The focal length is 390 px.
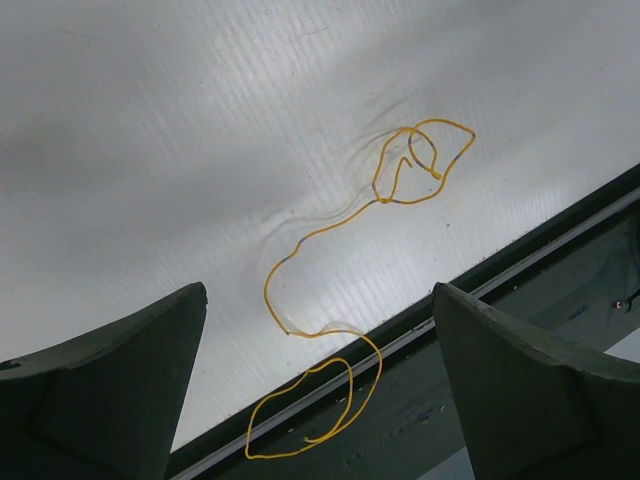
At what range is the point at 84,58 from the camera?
0.496ft

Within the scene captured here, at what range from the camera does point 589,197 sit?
0.282 m

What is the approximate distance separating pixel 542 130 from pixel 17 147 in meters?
0.276

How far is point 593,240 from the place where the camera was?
297 millimetres

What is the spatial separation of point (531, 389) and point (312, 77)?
158 mm

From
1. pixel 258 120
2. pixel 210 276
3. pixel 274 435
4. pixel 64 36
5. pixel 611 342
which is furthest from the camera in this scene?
pixel 611 342

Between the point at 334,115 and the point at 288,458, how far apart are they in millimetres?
230

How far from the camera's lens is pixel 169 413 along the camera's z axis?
0.369 feet

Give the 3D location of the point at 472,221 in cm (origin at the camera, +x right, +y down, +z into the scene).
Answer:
(9.6, -1.6, 25.1)

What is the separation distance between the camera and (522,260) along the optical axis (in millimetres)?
285

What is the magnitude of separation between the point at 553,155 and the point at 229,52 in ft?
0.693

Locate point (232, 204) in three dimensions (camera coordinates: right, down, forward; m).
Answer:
(-0.045, -0.021, 0.194)

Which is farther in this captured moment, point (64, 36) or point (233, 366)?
point (233, 366)

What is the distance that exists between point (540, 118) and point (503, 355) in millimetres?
203

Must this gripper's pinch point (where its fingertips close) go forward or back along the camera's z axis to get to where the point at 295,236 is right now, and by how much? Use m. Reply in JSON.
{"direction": "forward", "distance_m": 0.063}

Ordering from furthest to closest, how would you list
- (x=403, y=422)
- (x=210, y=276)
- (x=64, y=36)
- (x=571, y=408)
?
(x=403, y=422), (x=210, y=276), (x=64, y=36), (x=571, y=408)

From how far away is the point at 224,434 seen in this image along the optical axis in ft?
0.820

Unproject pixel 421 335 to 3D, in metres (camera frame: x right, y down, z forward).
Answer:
(0.070, 0.063, 0.276)

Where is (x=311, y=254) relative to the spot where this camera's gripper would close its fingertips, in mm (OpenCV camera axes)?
(-5, -13, 71)

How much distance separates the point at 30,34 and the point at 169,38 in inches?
1.90

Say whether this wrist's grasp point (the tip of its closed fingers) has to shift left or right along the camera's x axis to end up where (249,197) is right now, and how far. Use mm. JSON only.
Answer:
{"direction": "left", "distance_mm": 35}

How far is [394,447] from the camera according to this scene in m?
0.306

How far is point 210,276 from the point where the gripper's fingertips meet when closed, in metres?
0.079

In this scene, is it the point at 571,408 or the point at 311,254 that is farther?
the point at 311,254

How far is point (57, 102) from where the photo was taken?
0.154 m

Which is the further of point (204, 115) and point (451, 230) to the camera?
point (451, 230)

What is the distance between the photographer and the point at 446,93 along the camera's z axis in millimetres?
211
